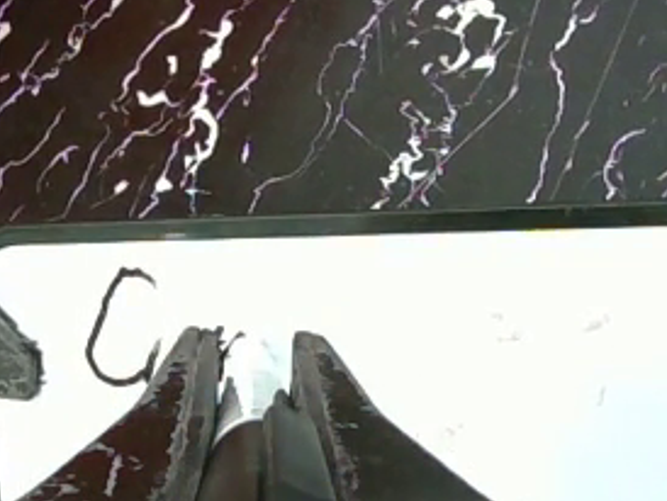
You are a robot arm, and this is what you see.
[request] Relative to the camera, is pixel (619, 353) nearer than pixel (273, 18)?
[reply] yes
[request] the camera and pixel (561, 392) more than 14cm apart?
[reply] yes
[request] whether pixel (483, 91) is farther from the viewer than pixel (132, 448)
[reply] yes
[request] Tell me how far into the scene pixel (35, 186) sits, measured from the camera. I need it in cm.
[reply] around 43.6cm
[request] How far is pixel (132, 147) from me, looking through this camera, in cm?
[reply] around 43.2cm
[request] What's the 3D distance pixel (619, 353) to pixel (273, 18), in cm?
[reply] around 28.4cm
